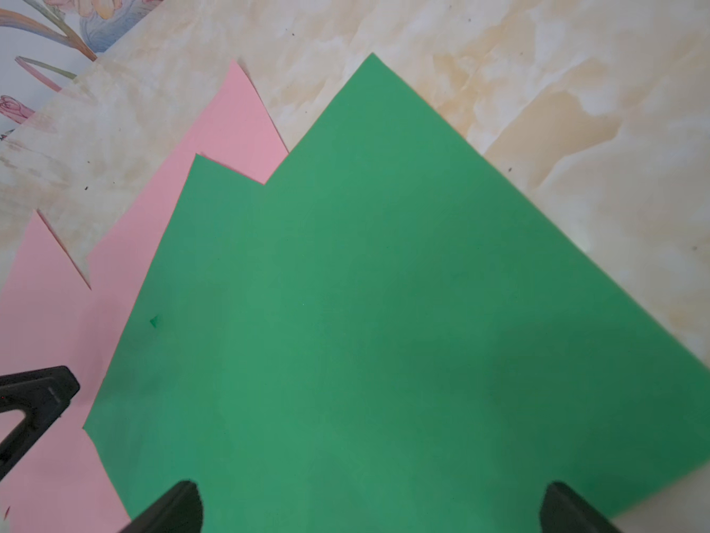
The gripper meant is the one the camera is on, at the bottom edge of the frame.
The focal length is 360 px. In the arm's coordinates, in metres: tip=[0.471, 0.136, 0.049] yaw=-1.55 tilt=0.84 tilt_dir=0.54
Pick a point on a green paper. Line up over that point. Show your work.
Green paper: at (391, 361)
Spot straight below the gripper: (420, 482)
Offset right in the image ~ -0.010 m
Offset up in the image ~ 0.040 m
Image right, in the arm's axes = (cos(yaw), sin(yaw)) = (cos(-1.55), sin(-1.55)) = (0.021, -1.000)
Image up, in the arm's axes = (-sin(yaw), cos(yaw)) = (1.000, 0.021)
Move = offset right * image right + offset up * image up = -0.010 * (0.021, -1.000) + 0.040 * (1.000, 0.021) = (0.040, 0.011) m
Target = tip + move = (0.471, 0.136) + (0.040, 0.011) = (0.511, 0.147) m
Distance to move = sqrt(0.040**2 + 0.011**2) = 0.041 m
Already lined up (within 0.02 m)? 0.041 >= 0.02, so no
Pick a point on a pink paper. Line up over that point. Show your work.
Pink paper: at (56, 323)
Spot straight below the gripper: (420, 482)
Offset right in the image ~ -0.313 m
Offset up in the image ~ 0.080 m
Image right, in the arm's axes = (cos(yaw), sin(yaw)) = (cos(-1.55), sin(-1.55)) = (0.021, -1.000)
Image up, in the arm's axes = (-sin(yaw), cos(yaw)) = (1.000, 0.021)
Move = offset right * image right + offset up * image up = -0.313 * (0.021, -1.000) + 0.080 * (1.000, 0.021) = (0.073, 0.315) m
Target = tip + move = (0.471, 0.136) + (0.073, 0.315) = (0.544, 0.451) m
Distance to move = sqrt(0.073**2 + 0.315**2) = 0.323 m
Already lined up (within 0.02 m)? 0.323 >= 0.02, so no
